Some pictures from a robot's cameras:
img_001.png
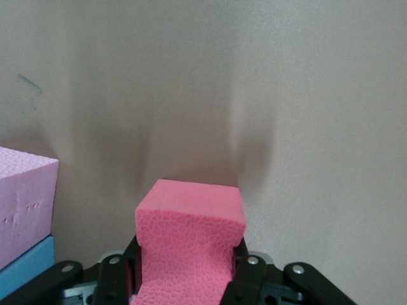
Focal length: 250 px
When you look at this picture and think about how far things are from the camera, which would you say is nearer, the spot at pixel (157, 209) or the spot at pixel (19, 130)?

Measured from the camera, the closer of the spot at pixel (157, 209) and the spot at pixel (19, 130) is the spot at pixel (157, 209).

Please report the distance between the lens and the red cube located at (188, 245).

The red cube located at (188, 245) lies at roughly 131 millimeters from the camera.

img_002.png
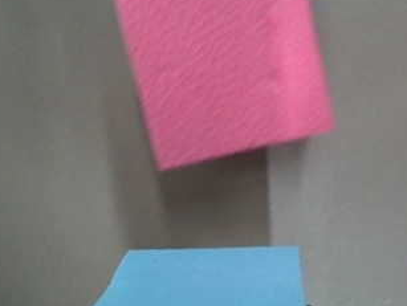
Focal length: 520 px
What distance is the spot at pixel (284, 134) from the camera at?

The depth of the spot at pixel (284, 134) is 167 millimeters.

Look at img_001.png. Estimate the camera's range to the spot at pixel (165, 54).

The spot at pixel (165, 54) lies at roughly 168 millimeters from the camera.

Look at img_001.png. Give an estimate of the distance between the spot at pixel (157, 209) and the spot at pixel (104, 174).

The estimated distance from the spot at pixel (104, 174) to the spot at pixel (157, 209) is 79 millimeters.

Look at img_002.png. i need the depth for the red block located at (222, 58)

The red block located at (222, 58) sits 165 millimeters from the camera.

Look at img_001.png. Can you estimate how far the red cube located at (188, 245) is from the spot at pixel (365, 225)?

The real-world distance between the spot at pixel (365, 225) and the red cube located at (188, 245) is approximately 137 millimeters.

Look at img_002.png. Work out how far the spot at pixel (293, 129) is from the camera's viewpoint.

The picture puts the spot at pixel (293, 129) at a depth of 166 millimeters.

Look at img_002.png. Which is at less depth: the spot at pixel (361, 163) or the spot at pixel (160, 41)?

Comparing how far the spot at pixel (361, 163) and the spot at pixel (160, 41) are from the camera, the nearer is the spot at pixel (160, 41).

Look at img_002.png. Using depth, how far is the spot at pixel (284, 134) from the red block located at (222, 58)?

The spot at pixel (284, 134) and the red block located at (222, 58) are 32 millimeters apart.

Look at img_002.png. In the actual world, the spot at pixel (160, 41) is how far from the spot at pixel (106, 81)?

The distance separating the spot at pixel (160, 41) and the spot at pixel (106, 81) is roughly 70 millimeters.

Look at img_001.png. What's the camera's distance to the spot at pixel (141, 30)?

Looking through the camera, the spot at pixel (141, 30) is about 166 millimeters away.

